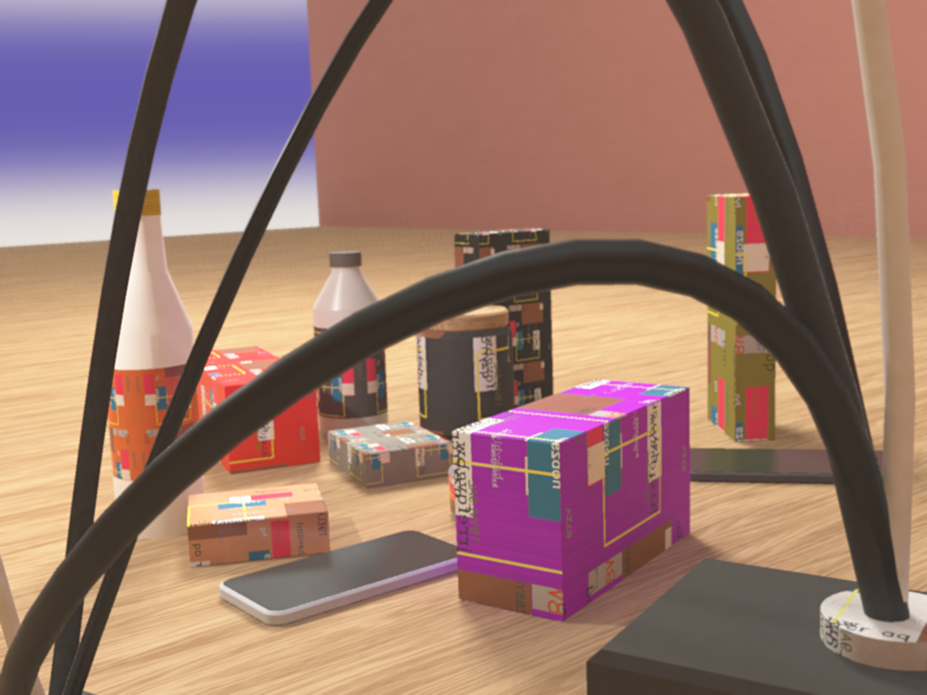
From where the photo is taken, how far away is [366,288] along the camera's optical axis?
3.395 ft

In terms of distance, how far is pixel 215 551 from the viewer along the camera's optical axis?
689 mm

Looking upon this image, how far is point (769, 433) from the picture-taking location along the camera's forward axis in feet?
3.127

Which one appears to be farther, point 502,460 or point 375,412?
point 375,412

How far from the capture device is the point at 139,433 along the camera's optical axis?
2.414 ft

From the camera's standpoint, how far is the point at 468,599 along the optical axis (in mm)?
616

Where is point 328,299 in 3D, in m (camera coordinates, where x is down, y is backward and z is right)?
(-0.044, -1.025, -0.124)

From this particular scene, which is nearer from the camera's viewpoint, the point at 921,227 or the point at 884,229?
the point at 884,229

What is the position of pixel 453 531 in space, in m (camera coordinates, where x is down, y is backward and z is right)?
(0.122, -0.740, -0.006)

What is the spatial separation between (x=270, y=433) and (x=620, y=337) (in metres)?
0.776

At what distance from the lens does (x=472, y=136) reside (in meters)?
4.978

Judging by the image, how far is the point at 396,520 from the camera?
2.519 feet

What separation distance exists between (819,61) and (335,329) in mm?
3768

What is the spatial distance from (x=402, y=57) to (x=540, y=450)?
16.199 ft

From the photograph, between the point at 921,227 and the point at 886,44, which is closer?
the point at 886,44

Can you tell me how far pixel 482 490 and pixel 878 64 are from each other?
17.53 inches

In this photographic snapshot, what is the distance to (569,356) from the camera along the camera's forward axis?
1.436 m
